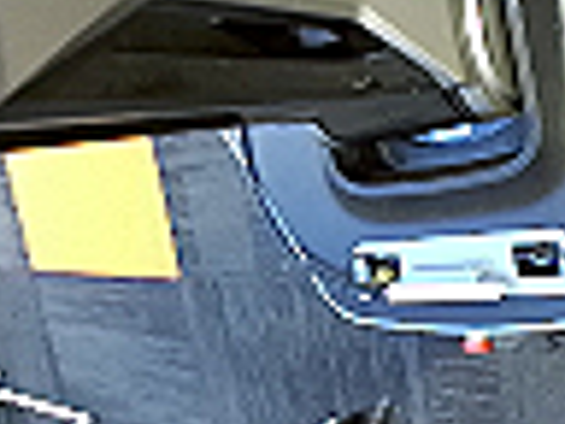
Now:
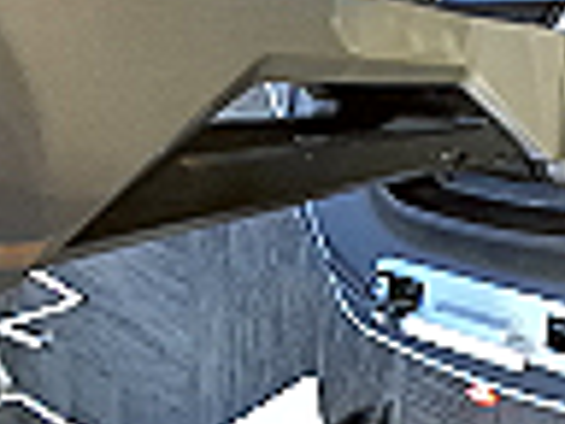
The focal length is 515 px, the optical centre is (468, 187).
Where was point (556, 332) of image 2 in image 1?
[524, 262]
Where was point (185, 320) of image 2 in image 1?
[201, 408]
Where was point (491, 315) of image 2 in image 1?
[462, 262]
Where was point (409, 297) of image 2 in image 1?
[386, 272]
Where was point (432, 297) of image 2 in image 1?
[408, 265]
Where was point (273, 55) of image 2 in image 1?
out of view
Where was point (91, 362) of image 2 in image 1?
out of view
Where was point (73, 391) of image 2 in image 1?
out of view
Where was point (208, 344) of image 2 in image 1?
out of view
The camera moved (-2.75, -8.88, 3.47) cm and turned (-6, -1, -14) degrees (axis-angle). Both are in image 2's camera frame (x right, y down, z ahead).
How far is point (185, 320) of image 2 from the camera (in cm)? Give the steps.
Same point in image 1: (201, 408)
Lens distortion: small
With the camera's turn undone = (201, 408) rotated by (6, 1, 14) degrees = (183, 279)
Shift in y = 279 - 320 = -41 px
Pixels from centre = 279 - 187 = 92 px
Depth = (focal length · move down - pixels from centre · move ahead) / shift = (515 · (-8.88) - 92 · 3.47) / (-41) = (-4573.2 - 319.24) / (-41) = -4892.44 / (-41) = 119.3 cm
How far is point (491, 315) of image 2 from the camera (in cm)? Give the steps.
Same point in image 1: (462, 262)
Lens distortion: small
With the camera's turn undone = (462, 262) rotated by (6, 1, 14) degrees = (460, 206)
Shift in y = 206 - 315 = -109 px
Pixels from centre = 206 - 187 = 19 px
Depth = (focal length · move down - pixels from centre · move ahead) / shift = (515 · (-8.88) - 19 · 3.47) / (-109) = (-4573.2 - 65.93) / (-109) = -4639.13 / (-109) = 42.6 cm
